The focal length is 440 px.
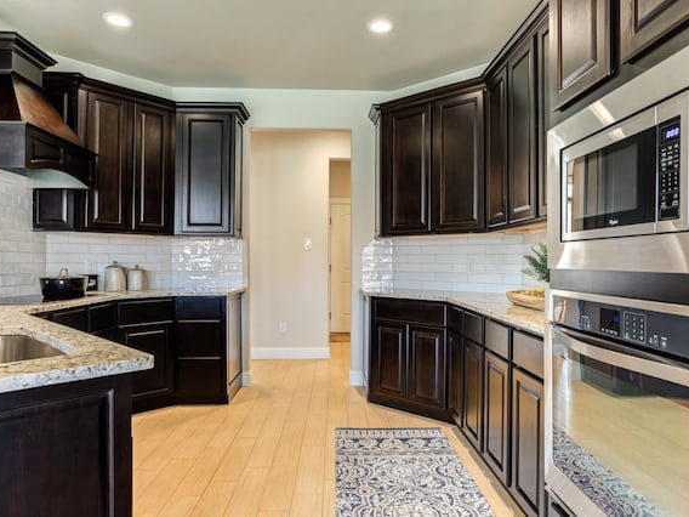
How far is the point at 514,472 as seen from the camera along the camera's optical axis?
1920 mm

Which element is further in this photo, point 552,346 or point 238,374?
point 238,374

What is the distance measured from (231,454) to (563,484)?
1.97m

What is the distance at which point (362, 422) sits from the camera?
10.3ft

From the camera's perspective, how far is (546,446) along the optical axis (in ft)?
4.59

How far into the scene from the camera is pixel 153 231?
3592 millimetres

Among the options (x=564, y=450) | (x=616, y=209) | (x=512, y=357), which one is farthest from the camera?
(x=512, y=357)

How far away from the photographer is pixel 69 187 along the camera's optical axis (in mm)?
3121

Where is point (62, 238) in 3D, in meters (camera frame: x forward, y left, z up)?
(3.50, 2.20, 0.16)

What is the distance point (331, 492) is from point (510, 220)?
1.77 metres

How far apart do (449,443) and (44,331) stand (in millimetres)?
2267

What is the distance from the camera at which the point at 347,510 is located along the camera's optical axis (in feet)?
6.69

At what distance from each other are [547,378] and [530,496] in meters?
0.69

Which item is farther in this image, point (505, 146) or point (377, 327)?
point (377, 327)

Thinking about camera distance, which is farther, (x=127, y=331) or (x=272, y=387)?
(x=272, y=387)

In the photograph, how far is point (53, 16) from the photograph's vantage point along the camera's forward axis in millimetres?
2856

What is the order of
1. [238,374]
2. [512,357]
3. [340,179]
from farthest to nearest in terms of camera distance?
[340,179] > [238,374] > [512,357]

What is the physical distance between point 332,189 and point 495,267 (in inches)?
140

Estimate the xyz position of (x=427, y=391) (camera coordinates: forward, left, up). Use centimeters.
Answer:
(311, -58, -93)

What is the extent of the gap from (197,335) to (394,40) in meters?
2.64

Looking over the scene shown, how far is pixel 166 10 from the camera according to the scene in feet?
9.06

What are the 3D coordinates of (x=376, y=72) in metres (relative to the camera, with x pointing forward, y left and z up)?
(3.65, -0.27, 1.53)

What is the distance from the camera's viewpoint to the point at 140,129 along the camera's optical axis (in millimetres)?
3513
